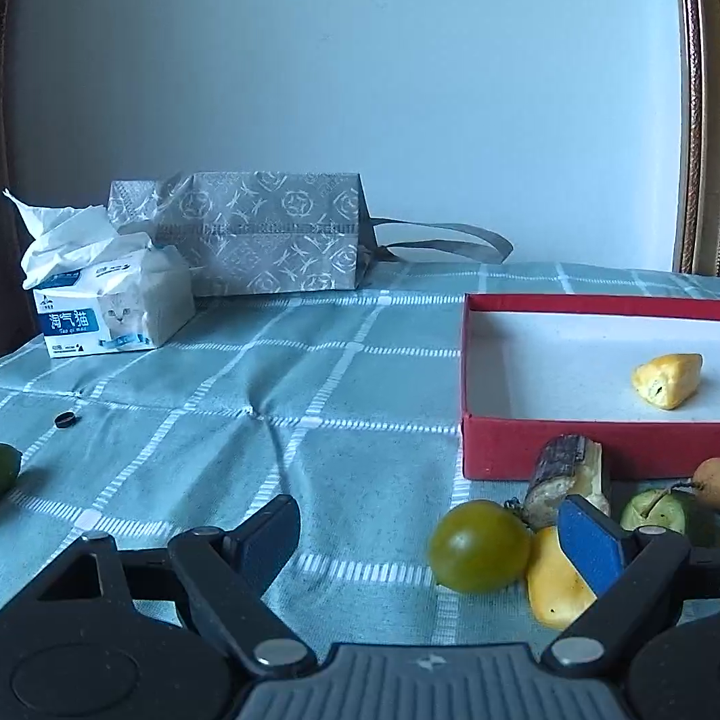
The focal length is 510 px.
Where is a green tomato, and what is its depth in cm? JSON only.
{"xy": [480, 553], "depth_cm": 16.2}
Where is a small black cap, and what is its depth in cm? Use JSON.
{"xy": [67, 419], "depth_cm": 27.2}
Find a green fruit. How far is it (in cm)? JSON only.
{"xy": [652, 513], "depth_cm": 17.0}
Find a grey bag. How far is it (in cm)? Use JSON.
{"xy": [260, 235], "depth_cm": 47.2}
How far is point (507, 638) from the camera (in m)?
0.155
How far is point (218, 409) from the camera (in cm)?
29.3
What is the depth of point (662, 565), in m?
0.081
